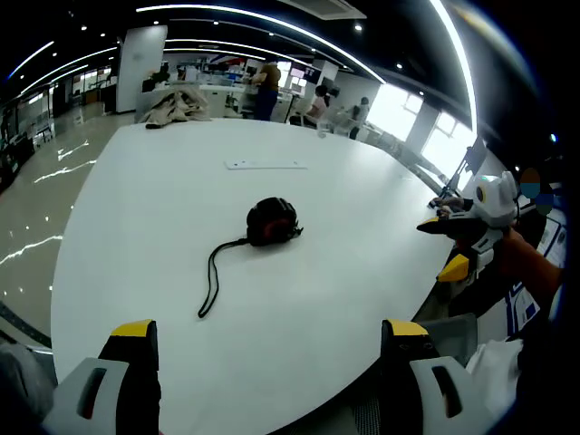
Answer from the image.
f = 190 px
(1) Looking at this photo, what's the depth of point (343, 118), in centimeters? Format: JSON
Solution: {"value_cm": 342.3}
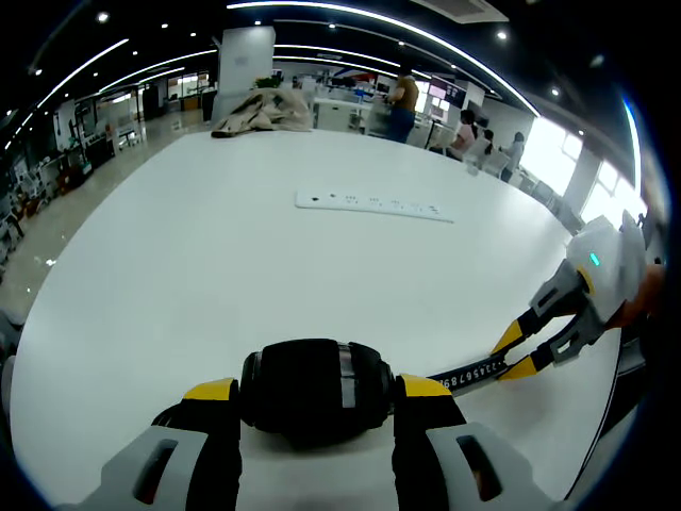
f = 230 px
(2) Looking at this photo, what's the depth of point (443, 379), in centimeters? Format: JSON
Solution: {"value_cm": 15.9}
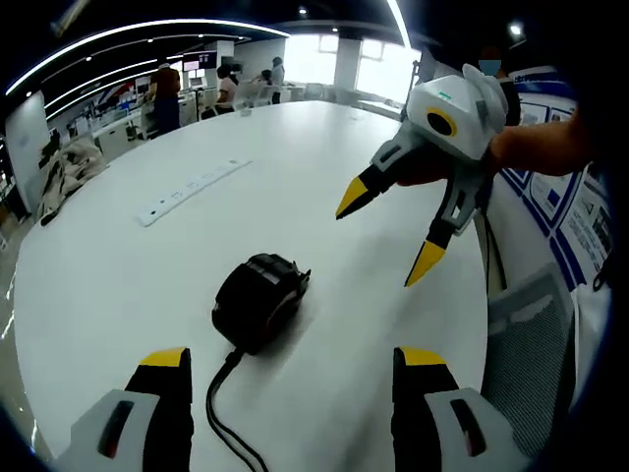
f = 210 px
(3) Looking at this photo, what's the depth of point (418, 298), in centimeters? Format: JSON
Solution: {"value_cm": 24.5}
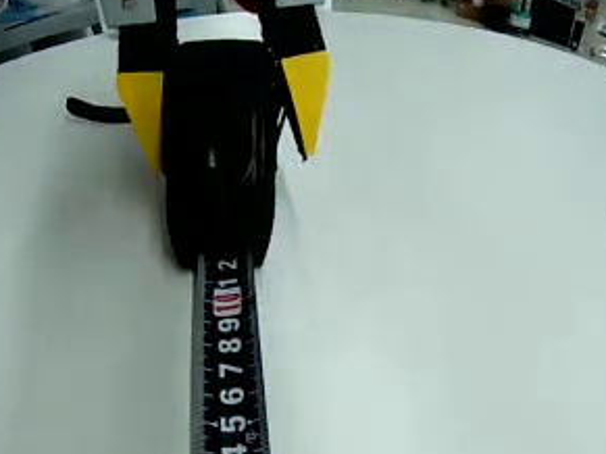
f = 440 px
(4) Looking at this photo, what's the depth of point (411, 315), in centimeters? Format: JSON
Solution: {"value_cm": 17.7}
